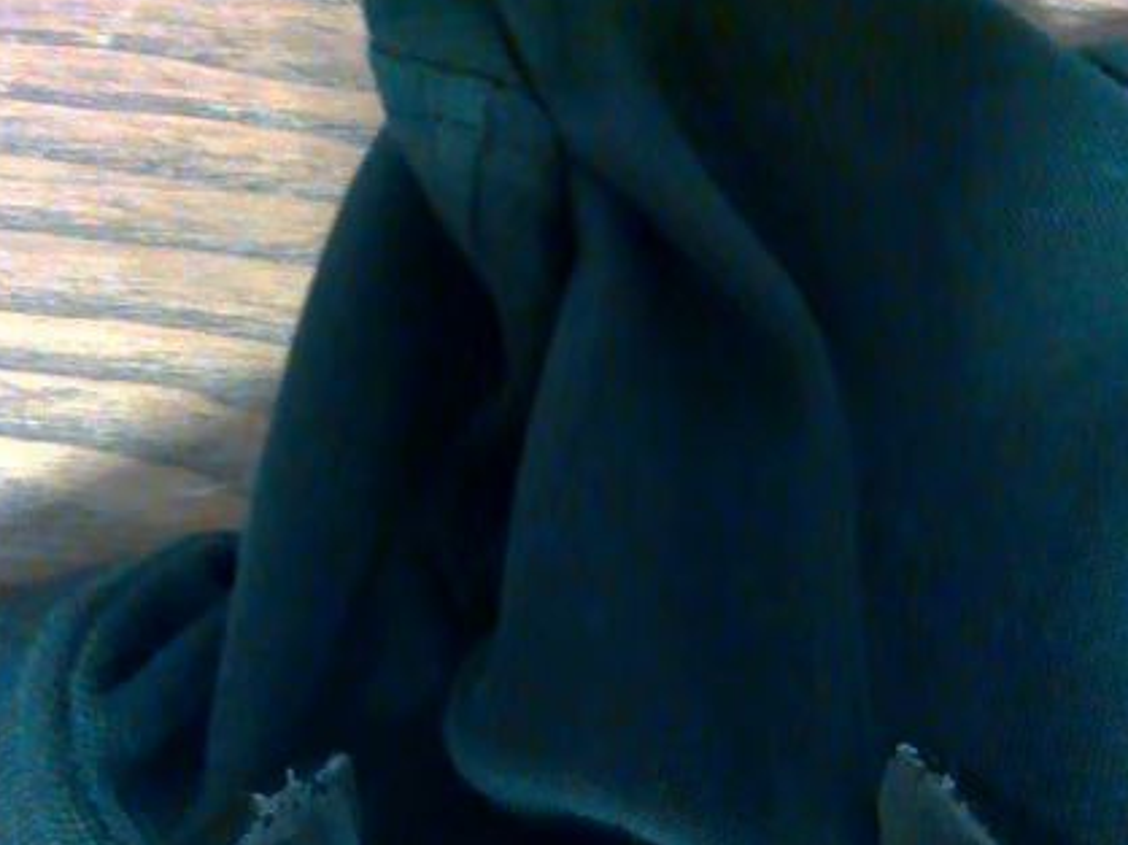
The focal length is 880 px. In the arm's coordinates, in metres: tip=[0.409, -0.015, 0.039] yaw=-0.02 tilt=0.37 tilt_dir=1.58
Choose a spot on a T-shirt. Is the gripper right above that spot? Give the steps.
T-shirt: at (875, 411)
Spot straight below the gripper: (616, 738)
Gap right in the image ≈ 0.037 m
Gap up in the image ≈ 0.041 m
Image right, in the arm's axes = (cos(yaw), sin(yaw)) = (cos(-0.02), sin(-0.02)) = (1.000, -0.020)
Image up, in the arm's axes = (-sin(yaw), cos(yaw)) = (0.020, 1.000)
Move = gap right · image right + gap up · image up = 0.037 · (1.000, -0.020) + 0.041 · (0.020, 1.000) = (0.038, 0.040) m
New position = tip + move = (0.409, -0.015) + (0.038, 0.040) = (0.447, 0.025) m
Distance to move = √(0.038² + 0.040²) = 0.055 m
Lined up (within 0.02 m)? 0.055 ≥ 0.02, so no
